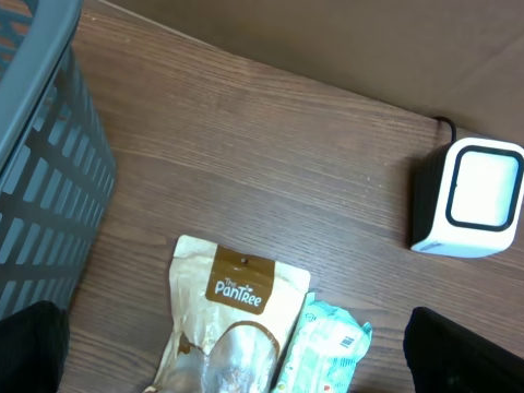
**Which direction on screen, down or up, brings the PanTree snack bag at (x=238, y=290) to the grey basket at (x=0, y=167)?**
Up.

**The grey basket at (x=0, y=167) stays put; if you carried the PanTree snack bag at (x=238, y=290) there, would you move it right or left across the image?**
Left.

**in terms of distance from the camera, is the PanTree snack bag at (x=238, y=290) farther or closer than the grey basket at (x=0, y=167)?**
Farther.

